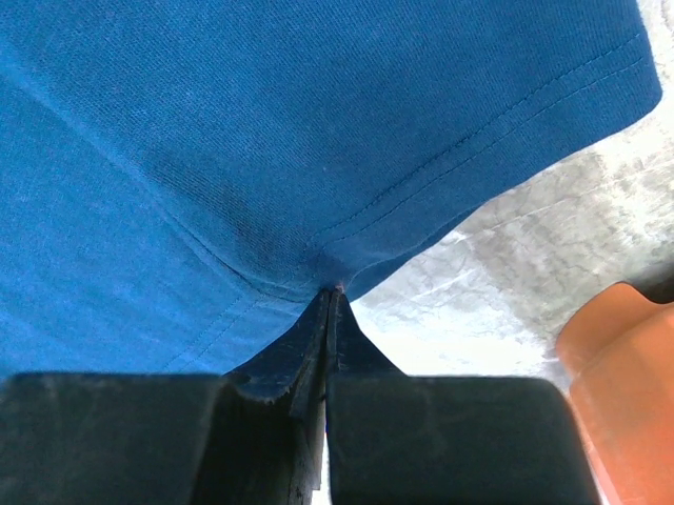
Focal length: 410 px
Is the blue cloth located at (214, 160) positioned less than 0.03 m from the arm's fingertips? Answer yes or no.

no

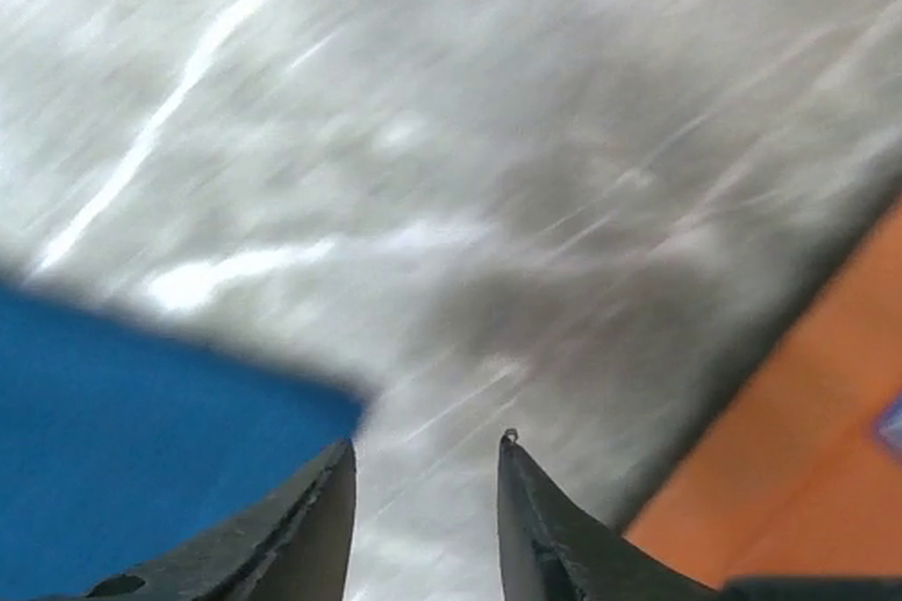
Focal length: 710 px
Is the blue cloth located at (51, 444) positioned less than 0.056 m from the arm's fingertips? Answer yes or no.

no

